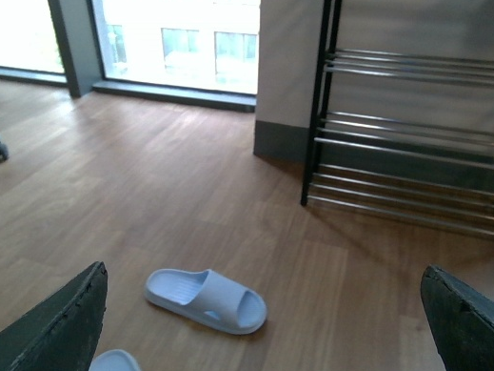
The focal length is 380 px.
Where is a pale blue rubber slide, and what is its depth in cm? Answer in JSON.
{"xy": [205, 297], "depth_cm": 68.0}
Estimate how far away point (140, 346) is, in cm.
65.3
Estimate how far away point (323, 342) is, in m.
0.653
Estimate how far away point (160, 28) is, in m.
1.678
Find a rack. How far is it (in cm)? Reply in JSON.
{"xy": [468, 209], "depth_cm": 98.1}
